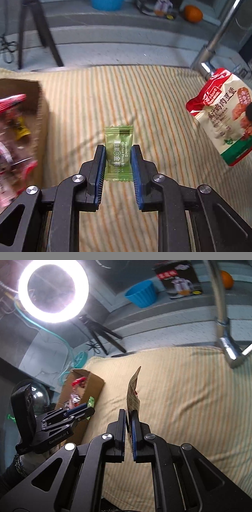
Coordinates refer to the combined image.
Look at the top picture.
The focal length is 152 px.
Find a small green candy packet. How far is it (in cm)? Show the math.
Location: (118, 153)
Opposite edges: (118, 125), (118, 181)
Size in the image = 181 − 125 = 56 px
Physical size ≈ 4.8 cm
Depth = focal length × physical size / size in the image = 152 × 4.8 / 56 = 13.0 cm
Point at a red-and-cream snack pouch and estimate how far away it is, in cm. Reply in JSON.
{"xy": [226, 116], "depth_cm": 13.5}
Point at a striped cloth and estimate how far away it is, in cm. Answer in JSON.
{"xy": [158, 123], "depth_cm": 24.0}
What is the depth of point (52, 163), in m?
0.180
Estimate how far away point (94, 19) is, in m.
0.332
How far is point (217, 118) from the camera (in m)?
0.144
